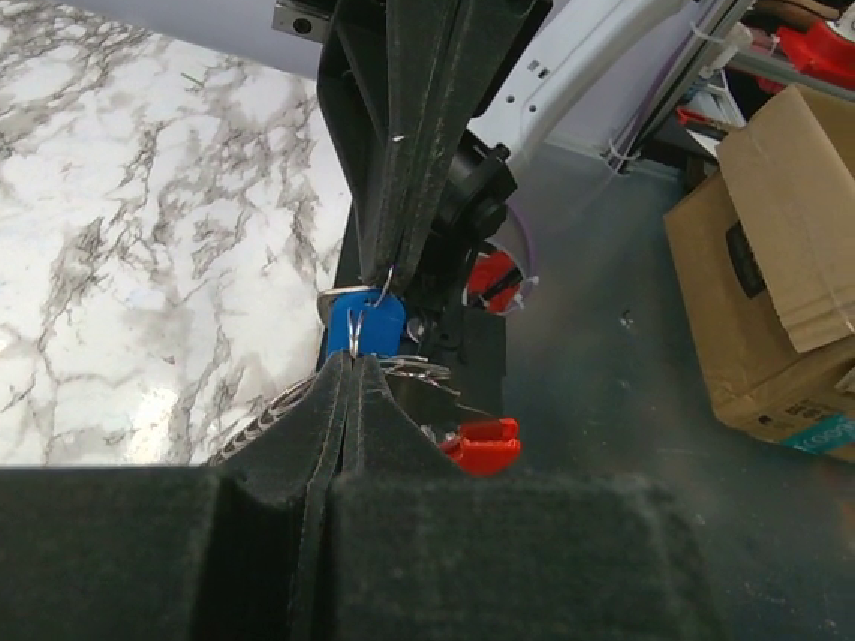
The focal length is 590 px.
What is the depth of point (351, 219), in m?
0.57
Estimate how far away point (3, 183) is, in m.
0.49
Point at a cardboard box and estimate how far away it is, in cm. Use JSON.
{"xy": [780, 376], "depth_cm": 47.5}
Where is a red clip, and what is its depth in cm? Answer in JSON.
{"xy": [484, 447], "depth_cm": 19.9}
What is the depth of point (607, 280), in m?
0.62
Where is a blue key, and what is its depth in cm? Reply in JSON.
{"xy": [381, 331], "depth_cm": 16.4}
